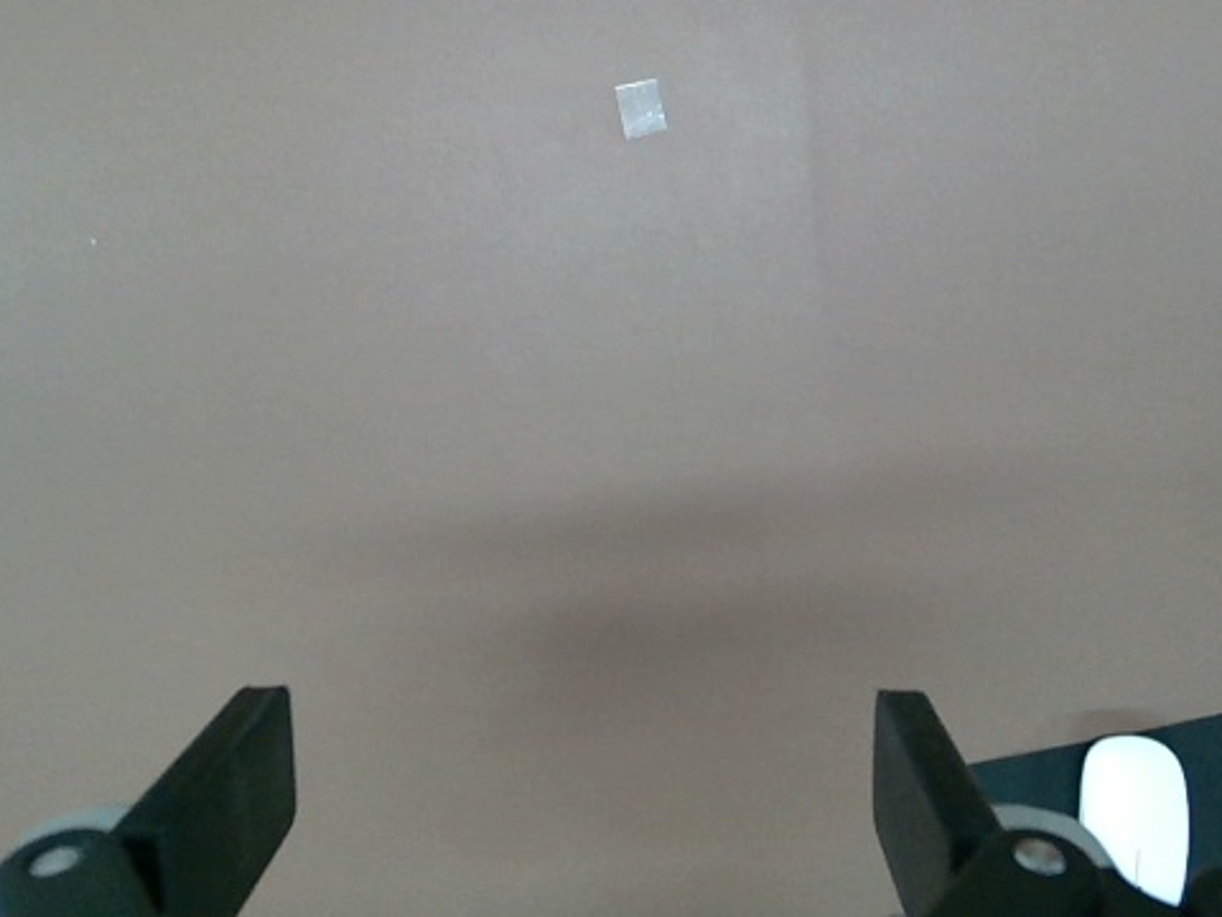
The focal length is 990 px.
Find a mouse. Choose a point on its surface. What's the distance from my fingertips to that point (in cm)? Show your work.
Where the fingertips would meet: pixel (585, 713), depth: about 16.4 cm
Mouse: pixel (1136, 821), depth: about 55.0 cm
Ahead = object depth - fingertip depth = 55.0 - 16.4 = 38.6 cm
Right of the fingertips: about 28.6 cm
Down from the fingertips: about 20.9 cm
Straight-line distance = sqrt(ahead^2 + right^2 + down^2) = sqrt(38.6^2 + 28.6^2 + 20.9^2) = 52.4 cm
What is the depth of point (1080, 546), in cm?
55.5
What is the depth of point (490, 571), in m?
0.570
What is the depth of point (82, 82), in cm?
56.4
